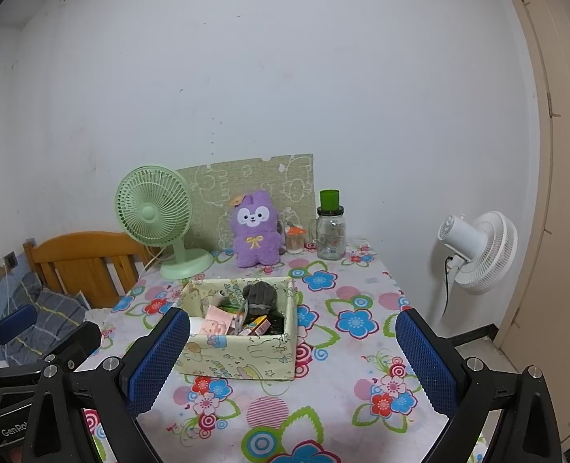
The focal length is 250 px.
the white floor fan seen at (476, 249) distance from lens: 60.6 cm.
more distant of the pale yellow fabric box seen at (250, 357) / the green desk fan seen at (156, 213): The green desk fan.
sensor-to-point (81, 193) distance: 73.9 cm.
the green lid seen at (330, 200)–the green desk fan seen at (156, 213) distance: 43.2 cm.
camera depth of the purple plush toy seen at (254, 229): 67.6 cm.
